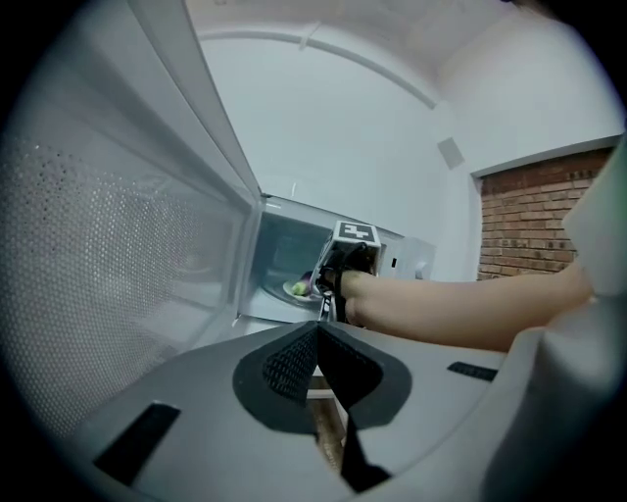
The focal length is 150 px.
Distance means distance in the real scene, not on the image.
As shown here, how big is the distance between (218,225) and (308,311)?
8.92 inches

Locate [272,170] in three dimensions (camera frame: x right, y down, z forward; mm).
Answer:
(-177, -332, 563)

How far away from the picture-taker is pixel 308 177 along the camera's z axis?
23.48 inches

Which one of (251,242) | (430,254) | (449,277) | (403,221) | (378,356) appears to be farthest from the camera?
(449,277)

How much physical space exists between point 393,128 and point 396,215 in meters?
0.57

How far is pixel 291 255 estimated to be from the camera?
511mm

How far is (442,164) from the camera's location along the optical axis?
0.81 m

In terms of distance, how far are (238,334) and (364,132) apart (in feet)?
3.21

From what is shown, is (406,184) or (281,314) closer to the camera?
(281,314)

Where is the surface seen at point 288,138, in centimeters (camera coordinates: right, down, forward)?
(-12.0, -50.0, 57.2)

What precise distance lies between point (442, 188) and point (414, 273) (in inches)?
38.17

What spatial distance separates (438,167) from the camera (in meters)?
0.80

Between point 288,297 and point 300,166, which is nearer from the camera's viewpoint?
point 288,297

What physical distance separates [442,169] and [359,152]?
0.74 meters

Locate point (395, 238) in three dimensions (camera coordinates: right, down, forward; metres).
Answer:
(0.179, -0.024, 0.307)

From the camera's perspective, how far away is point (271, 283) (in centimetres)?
38.1

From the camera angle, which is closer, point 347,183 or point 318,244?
point 318,244

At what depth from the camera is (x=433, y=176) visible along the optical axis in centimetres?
77.9

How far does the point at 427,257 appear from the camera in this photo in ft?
0.97

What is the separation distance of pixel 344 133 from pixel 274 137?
347mm

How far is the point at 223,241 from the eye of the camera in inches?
6.12

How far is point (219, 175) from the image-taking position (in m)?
0.10

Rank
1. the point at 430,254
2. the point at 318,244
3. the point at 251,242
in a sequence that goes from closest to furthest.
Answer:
1. the point at 251,242
2. the point at 430,254
3. the point at 318,244
